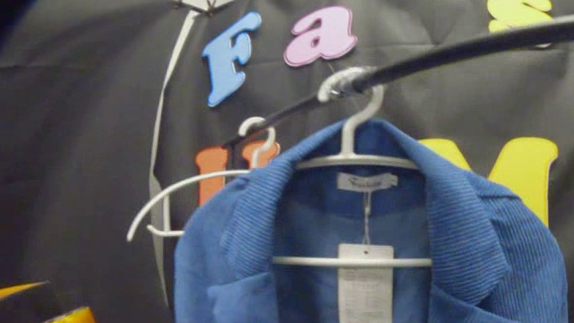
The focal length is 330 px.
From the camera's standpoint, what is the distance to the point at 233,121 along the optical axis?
94.3 centimetres

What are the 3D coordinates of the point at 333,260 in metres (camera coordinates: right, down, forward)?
(0.040, 0.102, 0.276)

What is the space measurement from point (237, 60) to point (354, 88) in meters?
0.809

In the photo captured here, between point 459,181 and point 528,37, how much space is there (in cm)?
13.4

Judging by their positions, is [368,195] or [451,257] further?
[368,195]

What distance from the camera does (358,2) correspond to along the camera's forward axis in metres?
0.871

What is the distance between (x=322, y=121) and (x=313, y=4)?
48.5 cm

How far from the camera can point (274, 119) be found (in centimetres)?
43.2

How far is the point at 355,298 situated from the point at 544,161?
597mm

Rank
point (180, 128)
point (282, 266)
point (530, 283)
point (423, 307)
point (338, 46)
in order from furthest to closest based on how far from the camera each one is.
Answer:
point (180, 128) > point (338, 46) > point (282, 266) > point (423, 307) > point (530, 283)

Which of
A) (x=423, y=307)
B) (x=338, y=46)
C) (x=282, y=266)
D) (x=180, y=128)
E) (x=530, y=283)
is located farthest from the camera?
(x=180, y=128)

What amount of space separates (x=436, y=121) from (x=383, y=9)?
45.1cm

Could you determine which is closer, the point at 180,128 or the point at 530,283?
the point at 530,283

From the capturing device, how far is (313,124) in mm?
826

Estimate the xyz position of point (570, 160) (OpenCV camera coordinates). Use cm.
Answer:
(63.0, -3.3, 50.6)

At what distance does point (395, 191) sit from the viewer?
0.274 metres

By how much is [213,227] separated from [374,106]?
0.200 metres

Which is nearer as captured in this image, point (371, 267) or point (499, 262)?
point (499, 262)

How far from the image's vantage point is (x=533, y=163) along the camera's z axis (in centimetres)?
54.4

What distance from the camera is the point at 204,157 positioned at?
96.6cm

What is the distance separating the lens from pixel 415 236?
0.850 ft

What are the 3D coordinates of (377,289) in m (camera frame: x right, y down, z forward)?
(0.078, 0.135, 0.261)

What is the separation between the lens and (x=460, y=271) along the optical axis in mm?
197
